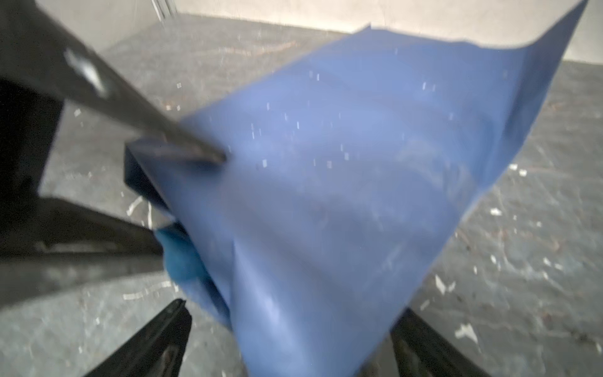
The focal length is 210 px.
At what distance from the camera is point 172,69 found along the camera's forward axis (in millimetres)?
326

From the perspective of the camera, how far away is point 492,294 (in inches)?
5.08

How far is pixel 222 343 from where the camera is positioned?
0.407 ft

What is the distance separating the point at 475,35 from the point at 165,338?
475 mm

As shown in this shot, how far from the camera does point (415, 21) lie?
0.33 meters

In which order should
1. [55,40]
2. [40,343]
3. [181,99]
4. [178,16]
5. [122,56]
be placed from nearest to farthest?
[55,40]
[40,343]
[181,99]
[122,56]
[178,16]

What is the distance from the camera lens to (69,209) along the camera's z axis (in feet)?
0.30

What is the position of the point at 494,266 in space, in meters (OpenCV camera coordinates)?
(0.133, 0.047, 0.138)

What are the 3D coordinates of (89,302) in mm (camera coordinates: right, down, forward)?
(-137, 72, 143)

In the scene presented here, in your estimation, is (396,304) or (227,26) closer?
(396,304)

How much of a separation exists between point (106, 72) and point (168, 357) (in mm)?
94

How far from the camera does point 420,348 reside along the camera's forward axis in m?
0.07

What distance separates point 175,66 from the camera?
33.3 cm

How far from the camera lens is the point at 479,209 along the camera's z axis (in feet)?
0.53

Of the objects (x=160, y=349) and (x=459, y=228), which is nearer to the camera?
(x=160, y=349)

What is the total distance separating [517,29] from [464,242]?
0.33 m

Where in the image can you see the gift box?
(138, 176)

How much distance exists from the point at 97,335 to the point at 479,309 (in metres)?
0.23
